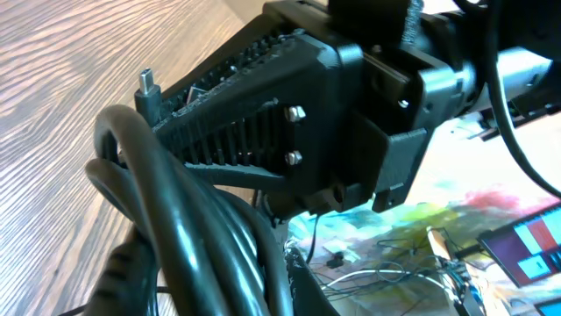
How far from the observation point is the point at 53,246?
259 millimetres

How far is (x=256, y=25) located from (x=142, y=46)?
0.42 meters

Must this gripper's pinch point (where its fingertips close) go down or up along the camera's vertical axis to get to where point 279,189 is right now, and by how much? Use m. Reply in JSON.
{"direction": "up", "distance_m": 0.020}

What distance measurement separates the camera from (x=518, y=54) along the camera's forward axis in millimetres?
132

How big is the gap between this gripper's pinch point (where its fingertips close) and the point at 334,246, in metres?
1.64

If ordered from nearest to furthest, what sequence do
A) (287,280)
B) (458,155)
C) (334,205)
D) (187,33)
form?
(287,280) → (334,205) → (187,33) → (458,155)

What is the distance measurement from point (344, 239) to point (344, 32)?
159.0 centimetres

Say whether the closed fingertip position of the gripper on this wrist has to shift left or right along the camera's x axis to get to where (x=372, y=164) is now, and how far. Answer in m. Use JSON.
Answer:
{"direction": "right", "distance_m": 0.035}

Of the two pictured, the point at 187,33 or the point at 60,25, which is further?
the point at 187,33

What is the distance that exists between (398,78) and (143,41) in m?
0.50

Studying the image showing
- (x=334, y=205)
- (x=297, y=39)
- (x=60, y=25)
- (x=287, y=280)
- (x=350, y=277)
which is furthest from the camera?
(x=350, y=277)

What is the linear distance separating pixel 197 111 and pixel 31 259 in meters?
0.26

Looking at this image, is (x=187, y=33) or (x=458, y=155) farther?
(x=458, y=155)

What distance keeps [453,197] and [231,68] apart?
143.8 cm

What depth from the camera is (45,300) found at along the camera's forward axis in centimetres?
23.9

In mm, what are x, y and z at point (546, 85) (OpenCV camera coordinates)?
(145, -40, 155)

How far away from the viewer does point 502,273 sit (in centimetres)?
150.0

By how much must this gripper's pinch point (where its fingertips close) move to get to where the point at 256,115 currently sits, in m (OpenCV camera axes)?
(-0.008, -0.049, 0.007)

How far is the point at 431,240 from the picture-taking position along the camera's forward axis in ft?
4.39

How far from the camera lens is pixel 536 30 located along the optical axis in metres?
0.11

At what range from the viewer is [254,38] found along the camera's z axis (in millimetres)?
117

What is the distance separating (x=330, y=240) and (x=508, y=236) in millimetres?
808

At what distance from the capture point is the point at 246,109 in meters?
0.10

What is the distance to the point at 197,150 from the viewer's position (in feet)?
0.36

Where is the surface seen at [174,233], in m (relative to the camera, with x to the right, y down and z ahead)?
(-0.021, 0.015, 0.057)

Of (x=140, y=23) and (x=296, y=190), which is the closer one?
(x=296, y=190)

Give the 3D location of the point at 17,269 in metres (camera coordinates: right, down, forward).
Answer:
(-0.220, 0.092, 0.235)
